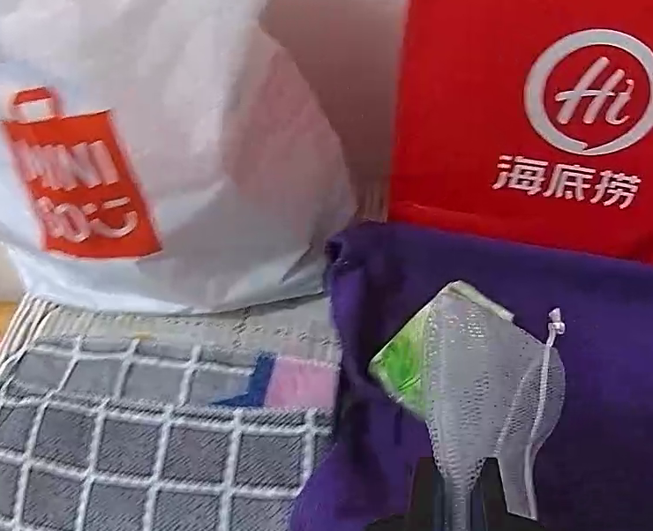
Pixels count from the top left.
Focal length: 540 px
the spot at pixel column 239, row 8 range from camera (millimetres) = 208
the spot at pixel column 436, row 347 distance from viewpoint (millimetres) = 135
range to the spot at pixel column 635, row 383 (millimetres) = 308
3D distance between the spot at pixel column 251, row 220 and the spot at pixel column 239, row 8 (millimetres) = 115
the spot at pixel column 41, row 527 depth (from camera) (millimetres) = 249
